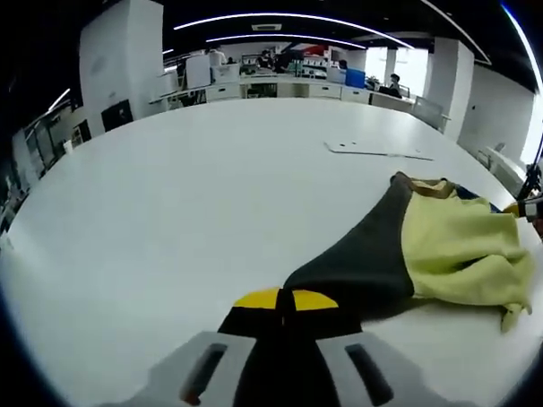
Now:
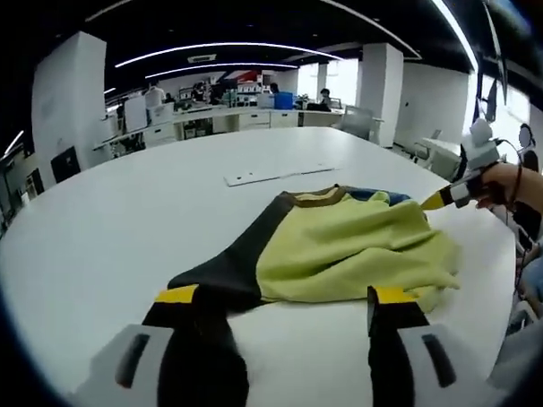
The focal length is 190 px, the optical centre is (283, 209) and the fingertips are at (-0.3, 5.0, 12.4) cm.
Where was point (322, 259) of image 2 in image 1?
[459, 258]
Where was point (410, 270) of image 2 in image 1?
[512, 284]
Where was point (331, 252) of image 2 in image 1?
[464, 251]
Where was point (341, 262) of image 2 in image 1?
[474, 264]
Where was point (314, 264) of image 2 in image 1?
[454, 260]
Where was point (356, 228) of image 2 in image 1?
[477, 229]
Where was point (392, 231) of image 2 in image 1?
[502, 240]
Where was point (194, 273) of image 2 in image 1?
[334, 258]
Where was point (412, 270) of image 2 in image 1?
[513, 284]
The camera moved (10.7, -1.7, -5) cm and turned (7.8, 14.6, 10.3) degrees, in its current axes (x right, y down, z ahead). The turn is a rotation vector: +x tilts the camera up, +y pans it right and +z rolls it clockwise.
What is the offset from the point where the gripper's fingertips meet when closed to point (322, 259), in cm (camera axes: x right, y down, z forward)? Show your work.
Match in image 1: (459, 258)
Lens distortion: too large to triangulate
Depth ≈ 21.7 cm
Right of the camera ≈ 4.6 cm
Down from the camera ≈ 5.9 cm
From the fingertips = (right, down, depth) - fingertips = (4.6, 5.9, 21.7) - (-0.3, 5.0, 12.4) = (4.9, 0.9, 9.3) cm
Between the fingers? no
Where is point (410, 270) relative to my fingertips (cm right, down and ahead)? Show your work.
Match in image 1: (512, 284)
Lens distortion: too large to triangulate
Depth ≈ 17.8 cm
Right of the camera ≈ 15.1 cm
Down from the camera ≈ 7.2 cm
From the fingertips = (right, down, depth) - fingertips = (15.1, 7.2, 17.8) - (-0.3, 5.0, 12.4) = (15.4, 2.2, 5.4) cm
Between the fingers? no
